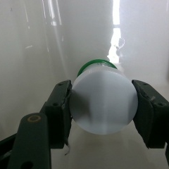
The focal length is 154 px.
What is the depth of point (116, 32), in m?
0.16
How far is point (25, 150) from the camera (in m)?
0.05
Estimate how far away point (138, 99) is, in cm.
8.9
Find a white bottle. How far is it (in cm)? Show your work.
Position in the image: (102, 105)
Opposite edges: (78, 124), (123, 75)
Apparent size = sqrt((123 - 78)**2 + (124 - 75)**2) = 67 px
Real size ~ 3.9 cm
Distance = focal length * real size / apparent size = 154 * 3.9 / 67 = 9.0 cm
